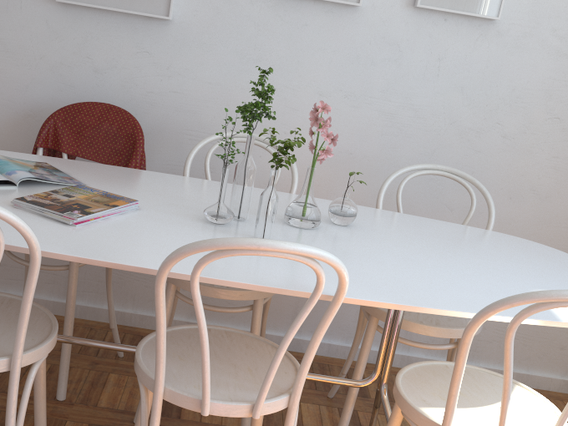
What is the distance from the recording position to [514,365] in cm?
319

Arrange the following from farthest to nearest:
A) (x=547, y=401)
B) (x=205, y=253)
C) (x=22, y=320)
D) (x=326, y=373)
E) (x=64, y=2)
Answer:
1. (x=326, y=373)
2. (x=64, y=2)
3. (x=547, y=401)
4. (x=205, y=253)
5. (x=22, y=320)

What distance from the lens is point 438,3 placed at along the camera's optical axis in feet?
9.05

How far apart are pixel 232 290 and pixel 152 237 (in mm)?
538

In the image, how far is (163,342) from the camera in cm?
153

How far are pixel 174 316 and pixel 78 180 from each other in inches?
42.6

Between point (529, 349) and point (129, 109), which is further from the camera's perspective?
point (529, 349)

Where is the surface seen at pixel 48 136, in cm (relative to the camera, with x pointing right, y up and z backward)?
(-86, 28, -264)

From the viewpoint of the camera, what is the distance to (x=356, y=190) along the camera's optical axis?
9.74ft

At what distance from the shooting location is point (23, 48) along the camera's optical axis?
109 inches

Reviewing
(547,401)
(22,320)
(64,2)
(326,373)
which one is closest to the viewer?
(22,320)

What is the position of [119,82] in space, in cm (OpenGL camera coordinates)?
(-63, 50, -282)

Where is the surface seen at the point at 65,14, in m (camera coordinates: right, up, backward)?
(-0.82, 0.75, -2.75)

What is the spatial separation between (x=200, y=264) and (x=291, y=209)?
0.69 metres

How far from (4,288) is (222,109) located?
46.4 inches

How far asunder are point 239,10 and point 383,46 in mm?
562

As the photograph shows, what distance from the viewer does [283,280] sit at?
1.61 metres

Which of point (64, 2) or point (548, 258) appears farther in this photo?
point (64, 2)

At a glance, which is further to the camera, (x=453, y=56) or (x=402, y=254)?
(x=453, y=56)

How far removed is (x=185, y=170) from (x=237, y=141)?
215mm

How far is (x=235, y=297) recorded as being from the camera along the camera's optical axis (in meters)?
2.23

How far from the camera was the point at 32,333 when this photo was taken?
1719 mm

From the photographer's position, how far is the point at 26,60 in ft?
9.13
